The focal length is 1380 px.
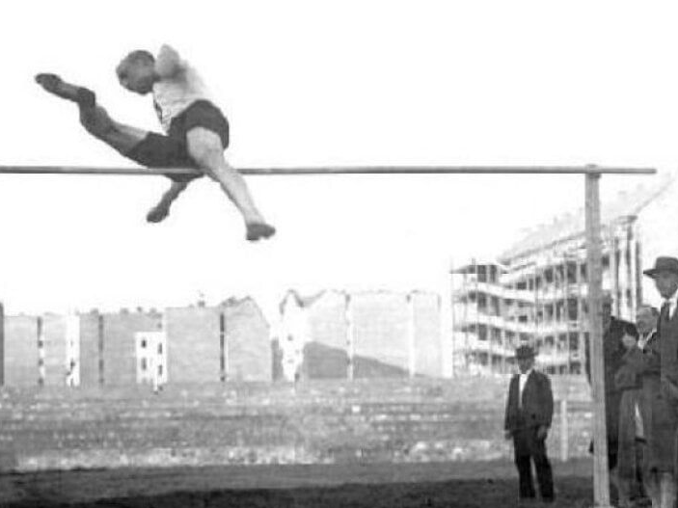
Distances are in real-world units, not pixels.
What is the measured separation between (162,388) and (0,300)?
96.7 ft

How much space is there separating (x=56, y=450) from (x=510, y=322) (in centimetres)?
1749

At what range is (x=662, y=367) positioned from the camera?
33.5 feet

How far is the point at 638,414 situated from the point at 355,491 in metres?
6.45

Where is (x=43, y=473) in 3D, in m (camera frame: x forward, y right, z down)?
(27.57, -5.98, 4.46)

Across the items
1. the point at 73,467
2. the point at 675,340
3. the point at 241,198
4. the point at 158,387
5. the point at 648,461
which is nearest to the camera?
the point at 241,198

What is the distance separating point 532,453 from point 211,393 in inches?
1013

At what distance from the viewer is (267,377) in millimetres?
77678

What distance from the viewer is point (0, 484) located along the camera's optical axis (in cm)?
2294

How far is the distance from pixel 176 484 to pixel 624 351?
10.3 meters

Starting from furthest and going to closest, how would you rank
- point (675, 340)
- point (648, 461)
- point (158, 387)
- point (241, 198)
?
point (158, 387)
point (648, 461)
point (675, 340)
point (241, 198)

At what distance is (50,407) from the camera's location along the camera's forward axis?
118 ft

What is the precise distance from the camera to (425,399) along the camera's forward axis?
122 ft

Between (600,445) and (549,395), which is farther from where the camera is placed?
(549,395)

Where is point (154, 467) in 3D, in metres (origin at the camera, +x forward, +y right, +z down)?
(30.20, -4.07, 4.71)

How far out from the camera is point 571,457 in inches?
1154

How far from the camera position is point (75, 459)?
30.7 m

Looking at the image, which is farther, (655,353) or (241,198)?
(655,353)

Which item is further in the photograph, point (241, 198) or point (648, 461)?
point (648, 461)

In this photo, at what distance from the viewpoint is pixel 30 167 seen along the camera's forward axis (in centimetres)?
746

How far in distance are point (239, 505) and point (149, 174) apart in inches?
364

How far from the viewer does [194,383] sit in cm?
4255

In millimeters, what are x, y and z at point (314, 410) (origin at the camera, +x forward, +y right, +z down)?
(35150, -617, 3994)
